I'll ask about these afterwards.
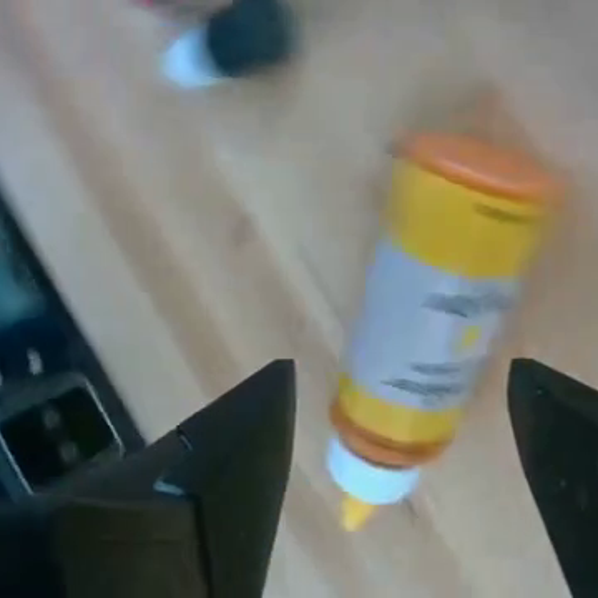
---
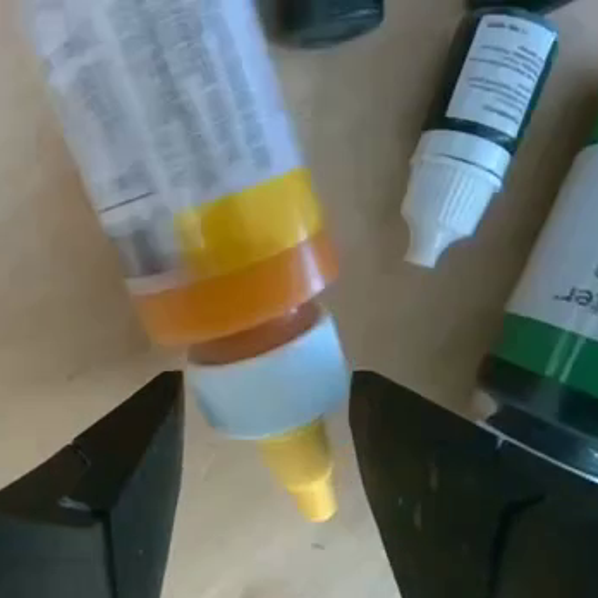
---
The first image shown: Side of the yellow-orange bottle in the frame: right.
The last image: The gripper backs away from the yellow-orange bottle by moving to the right.
